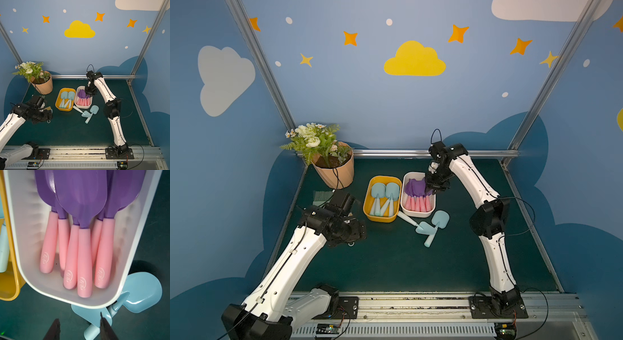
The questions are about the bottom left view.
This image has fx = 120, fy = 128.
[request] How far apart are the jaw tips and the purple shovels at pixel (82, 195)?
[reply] Around 14 cm to the purple shovels at pixel (82, 195).
